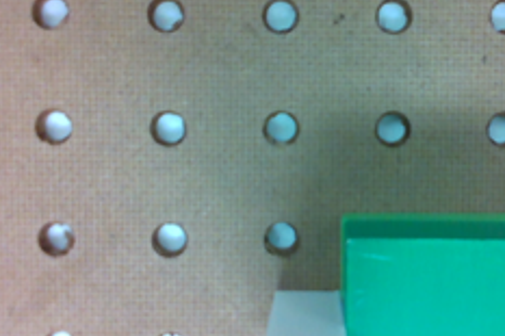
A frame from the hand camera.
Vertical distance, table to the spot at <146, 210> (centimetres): 0.0
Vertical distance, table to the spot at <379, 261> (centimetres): 3.3
